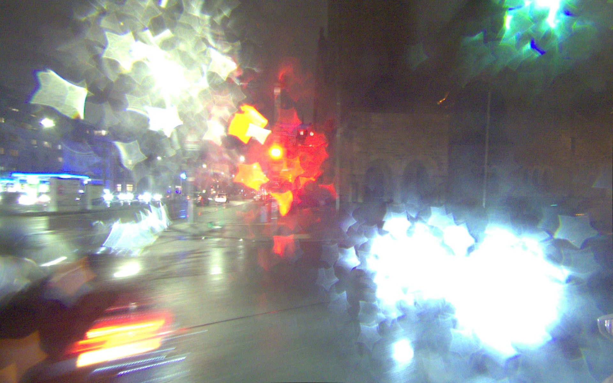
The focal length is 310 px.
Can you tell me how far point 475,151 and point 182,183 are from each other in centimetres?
2632

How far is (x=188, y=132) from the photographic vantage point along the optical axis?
1537cm

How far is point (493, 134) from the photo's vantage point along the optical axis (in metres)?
30.9

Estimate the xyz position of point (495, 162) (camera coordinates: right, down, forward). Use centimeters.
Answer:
(1792, -288, 3028)

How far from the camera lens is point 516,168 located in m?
30.4

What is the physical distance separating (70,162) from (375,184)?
80109mm

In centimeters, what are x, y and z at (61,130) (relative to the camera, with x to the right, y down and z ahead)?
(-5794, -1432, 7365)

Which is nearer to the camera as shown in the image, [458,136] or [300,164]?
[458,136]

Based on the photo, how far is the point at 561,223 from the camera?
15.4 feet

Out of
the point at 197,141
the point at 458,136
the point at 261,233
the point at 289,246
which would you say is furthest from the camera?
the point at 458,136

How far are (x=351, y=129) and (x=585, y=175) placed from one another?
27819 mm

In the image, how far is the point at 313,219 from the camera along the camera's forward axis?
15.8m

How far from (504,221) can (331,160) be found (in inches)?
965

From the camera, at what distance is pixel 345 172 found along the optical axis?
27.3 metres

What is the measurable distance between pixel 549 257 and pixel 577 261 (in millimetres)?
509

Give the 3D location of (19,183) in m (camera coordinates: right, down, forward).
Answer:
(-56.87, -1.99, 61.75)

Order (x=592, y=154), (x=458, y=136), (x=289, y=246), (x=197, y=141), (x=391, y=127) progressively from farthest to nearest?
(x=592, y=154)
(x=458, y=136)
(x=391, y=127)
(x=197, y=141)
(x=289, y=246)

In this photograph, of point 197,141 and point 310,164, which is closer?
point 197,141

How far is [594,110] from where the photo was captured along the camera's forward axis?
117 ft

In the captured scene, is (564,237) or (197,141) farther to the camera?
(197,141)

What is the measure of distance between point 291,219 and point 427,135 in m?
12.2

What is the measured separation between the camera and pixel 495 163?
99.3 feet

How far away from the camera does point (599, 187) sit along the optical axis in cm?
3236
